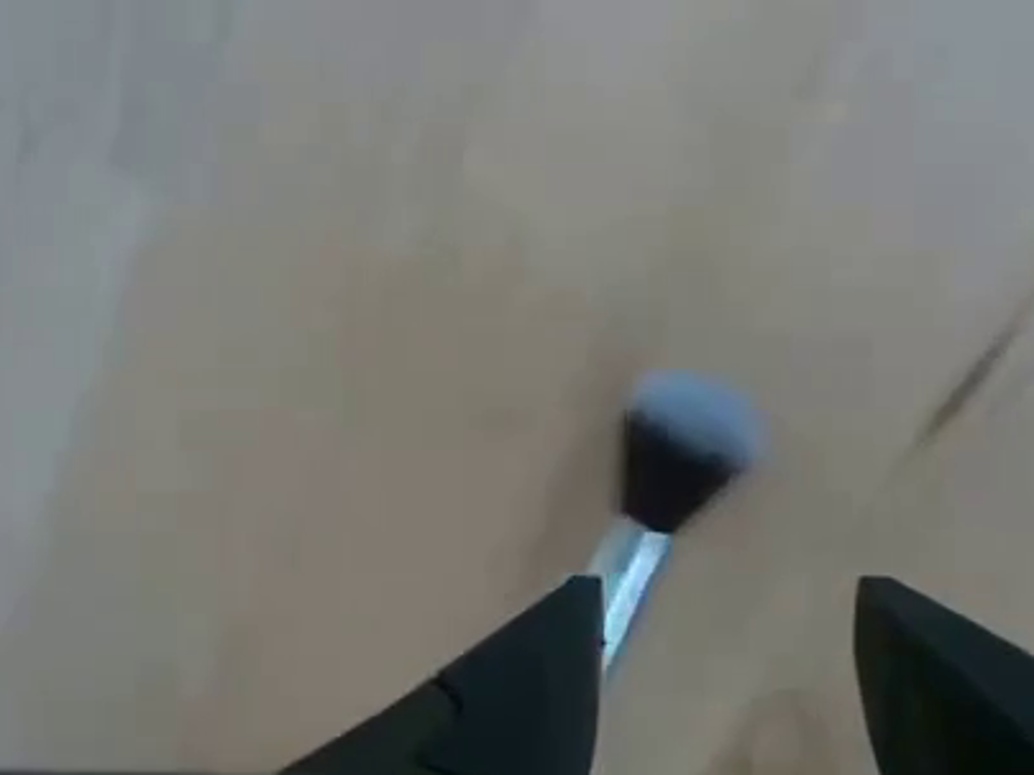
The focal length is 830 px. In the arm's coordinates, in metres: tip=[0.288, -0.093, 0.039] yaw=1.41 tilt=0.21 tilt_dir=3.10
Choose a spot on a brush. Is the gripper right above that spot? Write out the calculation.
Brush: at (666, 487)
Where the gripper would land: (697, 539)
Gap right in the picture ≈ -0.006 m
Gap up in the picture ≈ 0.009 m
Picture right, in the arm's axes = (cos(yaw), sin(yaw)) = (cos(1.41), sin(1.41)) = (0.160, 0.987)
Picture up, in the arm's axes = (-sin(yaw), cos(yaw)) = (-0.987, 0.160)
Move = gap right × picture right + gap up × picture up = -0.006 × (0.160, 0.987) + 0.009 × (-0.987, 0.160) = (-0.010, -0.004) m
New position = tip + move = (0.288, -0.093) + (-0.010, -0.004) = (0.278, -0.097) m
Length of the move = √((-0.010)² + (-0.004)²) = 0.011 m
Lined up (within 0.02 m)? 0.011 < 0.02, so yes
